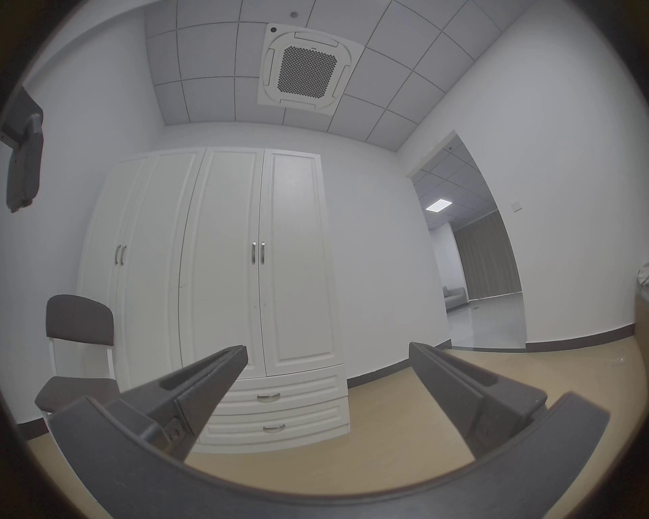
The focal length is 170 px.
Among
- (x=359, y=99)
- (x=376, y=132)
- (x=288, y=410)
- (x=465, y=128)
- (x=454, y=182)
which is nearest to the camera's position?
(x=288, y=410)

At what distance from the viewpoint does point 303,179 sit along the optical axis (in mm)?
1058

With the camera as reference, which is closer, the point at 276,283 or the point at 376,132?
the point at 276,283

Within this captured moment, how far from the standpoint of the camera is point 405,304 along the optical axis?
1.710 m

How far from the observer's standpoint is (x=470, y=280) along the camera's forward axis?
4959 mm

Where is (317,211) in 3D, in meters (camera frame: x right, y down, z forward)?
(-0.044, -0.289, 1.023)

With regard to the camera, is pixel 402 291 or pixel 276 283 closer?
pixel 276 283

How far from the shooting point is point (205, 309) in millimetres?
701

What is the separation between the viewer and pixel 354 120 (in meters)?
1.934

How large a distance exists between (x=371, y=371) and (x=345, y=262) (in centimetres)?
104.5

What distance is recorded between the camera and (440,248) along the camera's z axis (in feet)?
17.699

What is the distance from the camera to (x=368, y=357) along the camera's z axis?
4.723 ft

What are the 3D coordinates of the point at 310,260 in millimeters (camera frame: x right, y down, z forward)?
(-75, 0, 932)

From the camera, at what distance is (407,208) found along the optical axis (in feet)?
6.970

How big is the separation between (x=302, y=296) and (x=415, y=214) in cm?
200.5

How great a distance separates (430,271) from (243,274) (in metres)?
2.071

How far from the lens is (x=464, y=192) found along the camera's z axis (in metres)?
3.554

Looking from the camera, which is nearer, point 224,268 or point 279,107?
point 224,268

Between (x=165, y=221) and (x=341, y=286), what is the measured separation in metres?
1.361

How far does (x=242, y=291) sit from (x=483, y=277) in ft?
23.496

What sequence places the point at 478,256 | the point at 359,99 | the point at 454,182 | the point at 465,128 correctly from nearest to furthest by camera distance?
the point at 465,128 < the point at 359,99 < the point at 454,182 < the point at 478,256

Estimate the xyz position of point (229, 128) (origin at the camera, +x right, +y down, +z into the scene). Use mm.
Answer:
(-1128, -1552, 1611)

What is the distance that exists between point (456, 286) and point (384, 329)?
16.316 feet
